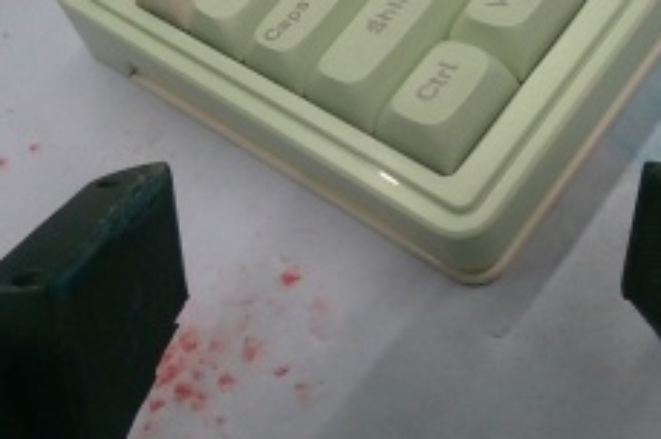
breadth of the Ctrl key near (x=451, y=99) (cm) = 2.3
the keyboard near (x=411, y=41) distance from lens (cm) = 11.9
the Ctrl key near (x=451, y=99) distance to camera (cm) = 11.0
